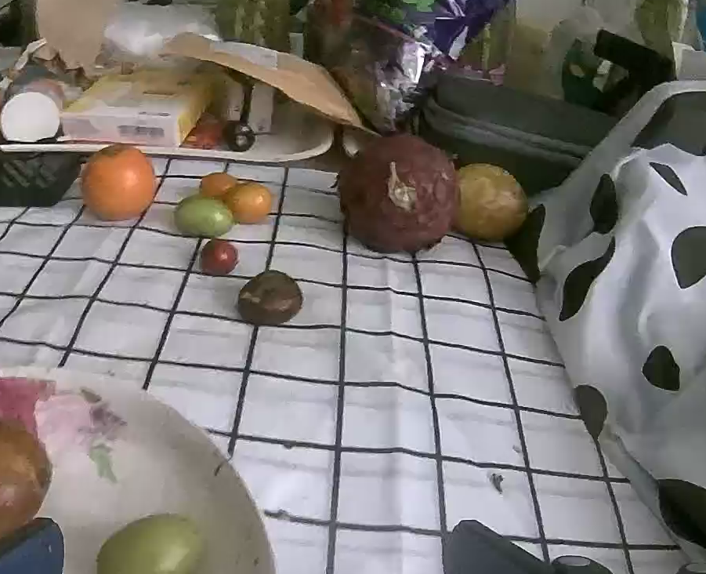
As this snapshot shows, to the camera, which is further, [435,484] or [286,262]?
[286,262]

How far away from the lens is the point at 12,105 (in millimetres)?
416

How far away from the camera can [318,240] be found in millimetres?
386

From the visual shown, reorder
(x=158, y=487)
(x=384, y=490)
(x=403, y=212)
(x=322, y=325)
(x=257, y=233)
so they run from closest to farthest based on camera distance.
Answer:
(x=158, y=487) → (x=384, y=490) → (x=322, y=325) → (x=403, y=212) → (x=257, y=233)

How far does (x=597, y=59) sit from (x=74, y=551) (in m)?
0.60

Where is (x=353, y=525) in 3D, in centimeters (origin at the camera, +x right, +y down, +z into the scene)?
(0.2, 9.4, 22.0)

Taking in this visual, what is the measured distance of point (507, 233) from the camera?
1.342 feet

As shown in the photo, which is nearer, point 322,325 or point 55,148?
point 322,325

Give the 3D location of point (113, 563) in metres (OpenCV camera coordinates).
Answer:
(-0.076, 0.089, 0.163)

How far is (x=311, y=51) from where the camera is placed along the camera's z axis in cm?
84.9

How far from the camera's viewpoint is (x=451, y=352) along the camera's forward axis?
316 mm

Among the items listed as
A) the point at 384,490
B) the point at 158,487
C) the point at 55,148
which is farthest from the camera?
the point at 55,148

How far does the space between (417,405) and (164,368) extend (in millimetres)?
124

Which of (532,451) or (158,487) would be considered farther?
(532,451)

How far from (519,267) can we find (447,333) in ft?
0.33

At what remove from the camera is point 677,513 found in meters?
0.24

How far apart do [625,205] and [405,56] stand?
0.23 meters

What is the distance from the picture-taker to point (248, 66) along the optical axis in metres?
0.43

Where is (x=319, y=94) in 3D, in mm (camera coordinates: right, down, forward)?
(-23, -158, 464)

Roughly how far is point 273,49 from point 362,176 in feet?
0.89

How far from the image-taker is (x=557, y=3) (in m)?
0.96

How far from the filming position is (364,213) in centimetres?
36.2

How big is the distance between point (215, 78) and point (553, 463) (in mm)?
437
